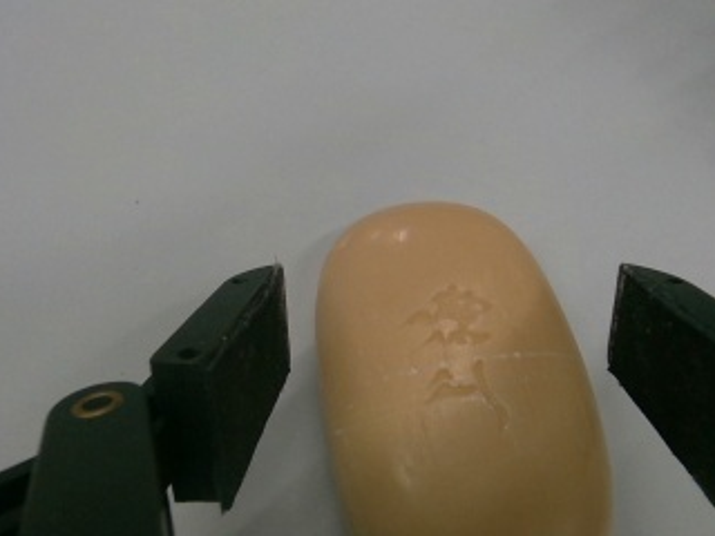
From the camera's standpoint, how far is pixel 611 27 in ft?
0.630

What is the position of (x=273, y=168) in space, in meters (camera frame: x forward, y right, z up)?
(0.155, -0.026, 0.031)

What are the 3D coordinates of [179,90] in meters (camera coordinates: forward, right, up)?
(0.173, -0.061, 0.061)

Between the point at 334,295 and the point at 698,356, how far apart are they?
6.7cm

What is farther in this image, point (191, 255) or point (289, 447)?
point (191, 255)

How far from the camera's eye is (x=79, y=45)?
0.184 m

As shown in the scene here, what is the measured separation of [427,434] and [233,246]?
78 mm

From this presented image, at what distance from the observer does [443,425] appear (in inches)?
3.69

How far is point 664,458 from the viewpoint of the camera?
0.111 metres

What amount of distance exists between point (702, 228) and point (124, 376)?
0.171 meters

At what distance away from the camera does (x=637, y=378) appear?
0.085m

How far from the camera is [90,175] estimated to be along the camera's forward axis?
0.154 meters

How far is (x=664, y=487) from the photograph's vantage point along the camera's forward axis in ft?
0.354

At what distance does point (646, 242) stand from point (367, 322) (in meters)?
0.094

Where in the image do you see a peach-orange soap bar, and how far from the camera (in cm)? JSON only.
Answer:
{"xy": [461, 369], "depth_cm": 9.9}

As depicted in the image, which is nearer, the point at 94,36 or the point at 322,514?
the point at 322,514

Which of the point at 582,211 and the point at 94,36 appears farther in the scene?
the point at 94,36

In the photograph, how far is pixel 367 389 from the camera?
10.0 cm
